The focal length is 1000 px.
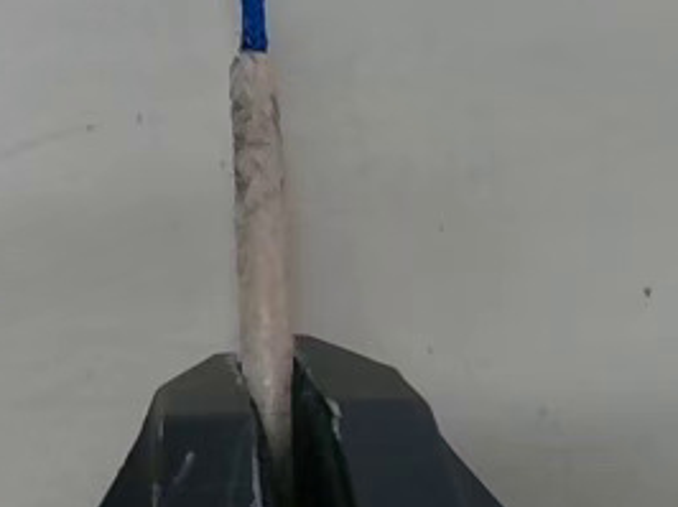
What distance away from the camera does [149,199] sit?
0.347 ft

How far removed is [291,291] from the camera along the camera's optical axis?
10.4cm

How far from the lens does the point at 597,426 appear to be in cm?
10.5

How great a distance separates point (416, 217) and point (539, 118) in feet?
0.061

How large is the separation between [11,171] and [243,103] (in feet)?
0.086

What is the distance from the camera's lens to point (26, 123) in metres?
0.107

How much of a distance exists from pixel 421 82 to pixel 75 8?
0.040 m

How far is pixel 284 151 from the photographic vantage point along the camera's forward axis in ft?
0.358

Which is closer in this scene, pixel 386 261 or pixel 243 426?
pixel 243 426

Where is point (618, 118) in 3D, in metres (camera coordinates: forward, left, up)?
(0.117, -0.030, 0.015)

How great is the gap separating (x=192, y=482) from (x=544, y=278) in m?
0.051

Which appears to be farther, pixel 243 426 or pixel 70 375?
pixel 70 375

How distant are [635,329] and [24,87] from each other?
0.231 ft

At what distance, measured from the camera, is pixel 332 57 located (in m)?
0.113

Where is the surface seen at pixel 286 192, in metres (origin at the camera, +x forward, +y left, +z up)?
(0.108, 0.006, 0.006)

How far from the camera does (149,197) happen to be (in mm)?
106

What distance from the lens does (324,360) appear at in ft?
0.304

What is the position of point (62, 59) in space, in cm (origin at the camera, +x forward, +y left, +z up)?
(11.0, 3.1, 2.2)

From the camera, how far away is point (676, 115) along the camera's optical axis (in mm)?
118

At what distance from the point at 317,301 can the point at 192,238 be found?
1.5cm
